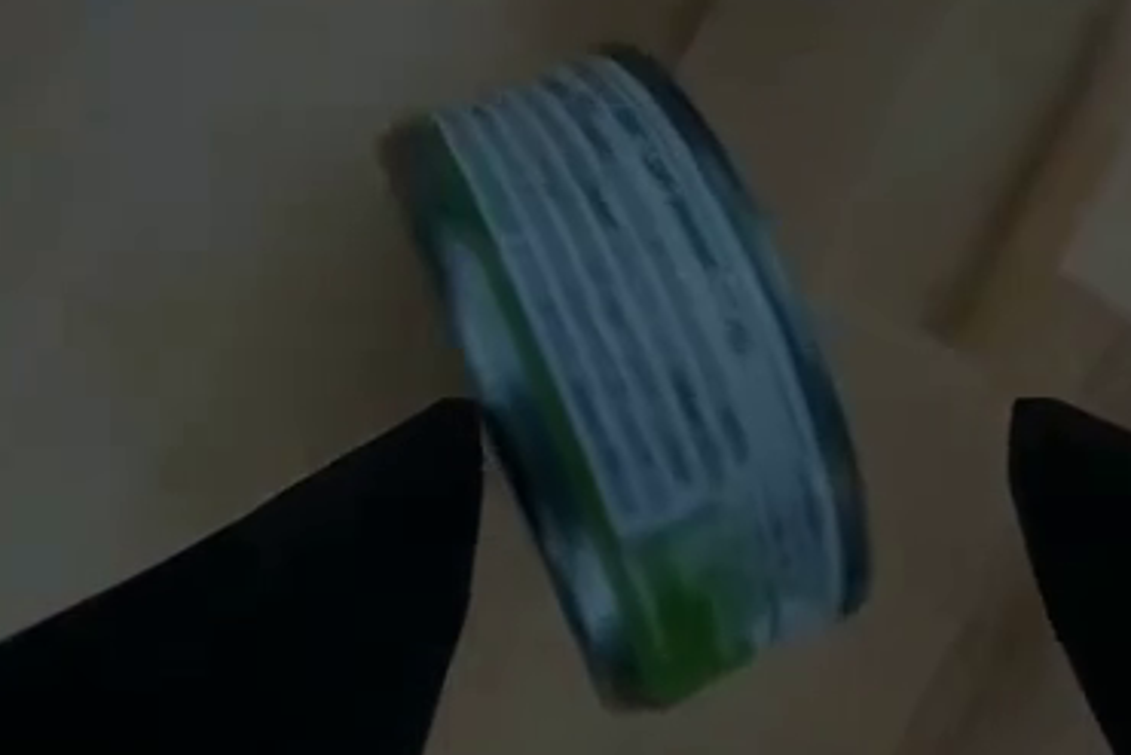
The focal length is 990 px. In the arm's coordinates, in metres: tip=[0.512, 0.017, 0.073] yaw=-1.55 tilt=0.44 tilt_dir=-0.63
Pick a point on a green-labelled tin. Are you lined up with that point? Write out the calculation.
Green-labelled tin: pixel (631, 325)
Going straight down, the gripper lands at: (751, 438)
Gap right in the picture ~ -0.016 m
Gap up in the picture ~ 0.013 m
Picture right, in the arm's axes = (cos(yaw), sin(yaw)) = (cos(-1.55), sin(-1.55)) = (0.021, -1.000)
Picture up, in the arm's axes = (-sin(yaw), cos(yaw)) = (1.000, 0.021)
Move = gap right * picture right + gap up * picture up = -0.016 * (0.021, -1.000) + 0.013 * (1.000, 0.021) = (0.013, 0.016) m
Goal = tip + move = (0.512, 0.017) + (0.013, 0.016) = (0.525, 0.033) m
Distance to move = sqrt(0.013**2 + 0.016**2) = 0.021 m
Lined up (within 0.02 m)? 0.021 >= 0.02, so no
